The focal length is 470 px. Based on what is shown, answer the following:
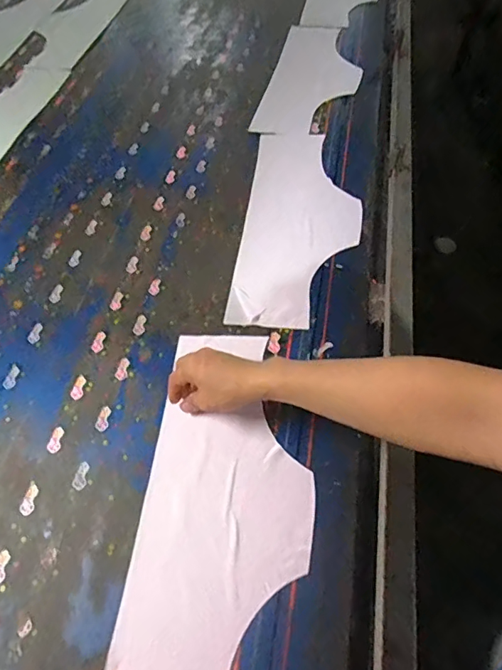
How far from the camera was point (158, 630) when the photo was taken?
0.47m

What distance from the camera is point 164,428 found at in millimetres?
603

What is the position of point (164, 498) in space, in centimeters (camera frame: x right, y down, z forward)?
(-10.0, 18.9, 54.9)

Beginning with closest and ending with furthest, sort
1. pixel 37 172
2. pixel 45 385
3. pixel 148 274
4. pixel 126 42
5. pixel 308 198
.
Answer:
pixel 45 385 → pixel 148 274 → pixel 308 198 → pixel 37 172 → pixel 126 42

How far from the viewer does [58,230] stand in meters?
0.82

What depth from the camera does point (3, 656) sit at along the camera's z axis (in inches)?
18.42

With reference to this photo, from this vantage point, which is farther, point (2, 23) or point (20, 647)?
point (2, 23)

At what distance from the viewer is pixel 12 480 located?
0.57m

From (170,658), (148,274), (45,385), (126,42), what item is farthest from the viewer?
(126,42)

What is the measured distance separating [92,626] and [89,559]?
0.07 metres

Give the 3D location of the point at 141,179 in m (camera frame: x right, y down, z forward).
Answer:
(-0.204, -0.291, 0.886)

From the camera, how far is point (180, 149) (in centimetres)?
93.3

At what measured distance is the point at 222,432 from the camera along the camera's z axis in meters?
0.59

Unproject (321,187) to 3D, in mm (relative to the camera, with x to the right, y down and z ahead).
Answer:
(126, -263, 843)

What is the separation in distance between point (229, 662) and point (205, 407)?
0.25m

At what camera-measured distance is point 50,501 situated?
1.817 ft

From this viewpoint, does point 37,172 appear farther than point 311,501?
Yes

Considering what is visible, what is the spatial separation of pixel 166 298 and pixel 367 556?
0.44 metres

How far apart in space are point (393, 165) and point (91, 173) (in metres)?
0.56

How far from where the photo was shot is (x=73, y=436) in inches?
23.52

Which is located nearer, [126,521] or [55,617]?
[55,617]

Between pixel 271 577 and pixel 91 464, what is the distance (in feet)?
0.82

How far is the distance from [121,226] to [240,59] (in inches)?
23.36
